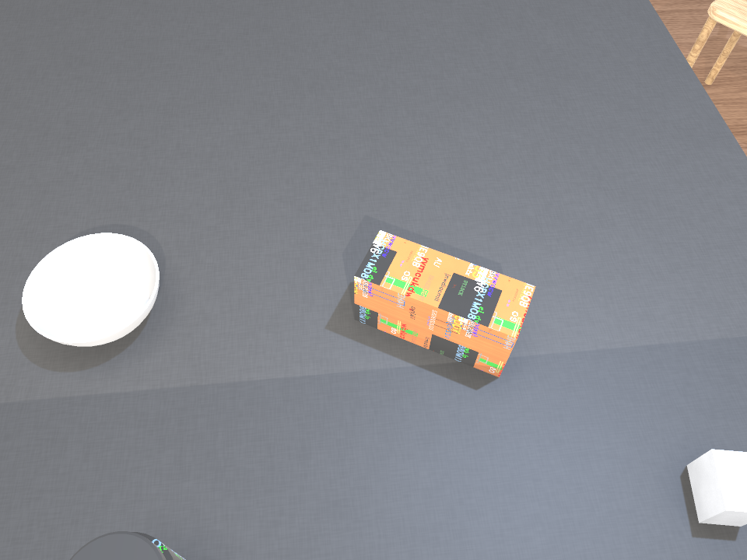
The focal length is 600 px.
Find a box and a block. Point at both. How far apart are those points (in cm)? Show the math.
Box: pixel (440, 302), depth ≈ 57.5 cm
Block: pixel (720, 487), depth ≈ 52.2 cm
Gap in the image plane ≈ 28.5 cm
Depth gap = 57.5 − 52.2 = 5.3 cm
Distance = √(gap in the image plane² + depth gap²) = √(28.5² + 5.3²) = 29.0 cm
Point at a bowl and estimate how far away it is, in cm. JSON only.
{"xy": [92, 290], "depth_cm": 67.1}
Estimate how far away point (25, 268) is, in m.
0.69
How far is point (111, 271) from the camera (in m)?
0.68
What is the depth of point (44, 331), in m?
0.60
